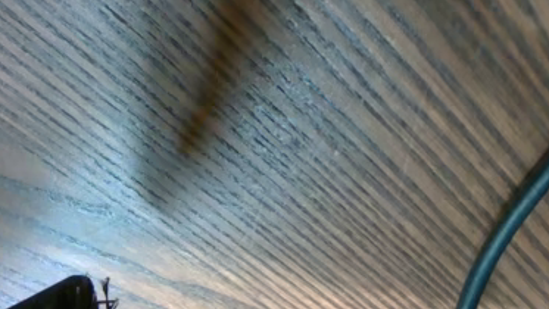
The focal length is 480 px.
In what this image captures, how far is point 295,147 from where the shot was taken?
0.089 meters

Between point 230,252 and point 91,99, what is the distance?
4.6 centimetres

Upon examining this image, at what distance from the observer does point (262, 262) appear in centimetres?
11.5

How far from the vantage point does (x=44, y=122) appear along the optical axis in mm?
101

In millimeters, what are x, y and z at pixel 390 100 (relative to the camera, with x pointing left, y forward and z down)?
(-19, 77, -9)

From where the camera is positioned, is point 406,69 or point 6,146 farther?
point 6,146

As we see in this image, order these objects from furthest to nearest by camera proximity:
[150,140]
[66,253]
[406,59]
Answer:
[66,253] > [150,140] > [406,59]

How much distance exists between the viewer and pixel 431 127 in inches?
3.10

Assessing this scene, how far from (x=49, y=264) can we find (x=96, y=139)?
5.4cm

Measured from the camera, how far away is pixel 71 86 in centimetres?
9.3

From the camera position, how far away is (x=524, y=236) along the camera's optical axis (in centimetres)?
9.0

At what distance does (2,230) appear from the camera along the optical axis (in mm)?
131

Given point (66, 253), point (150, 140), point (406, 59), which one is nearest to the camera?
point (406, 59)

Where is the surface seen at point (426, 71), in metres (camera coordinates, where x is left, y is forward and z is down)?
(-0.024, 0.072, -0.013)

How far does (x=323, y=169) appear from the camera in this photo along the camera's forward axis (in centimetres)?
9.1

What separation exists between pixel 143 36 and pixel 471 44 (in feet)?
0.173

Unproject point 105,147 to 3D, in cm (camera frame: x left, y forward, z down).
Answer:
(3.4, 10.1, -0.1)

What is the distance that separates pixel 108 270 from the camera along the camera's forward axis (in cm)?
13.2

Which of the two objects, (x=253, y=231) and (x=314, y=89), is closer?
(x=314, y=89)

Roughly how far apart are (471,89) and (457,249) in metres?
0.039

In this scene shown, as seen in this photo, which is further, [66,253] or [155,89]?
[66,253]

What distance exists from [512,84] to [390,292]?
60 mm
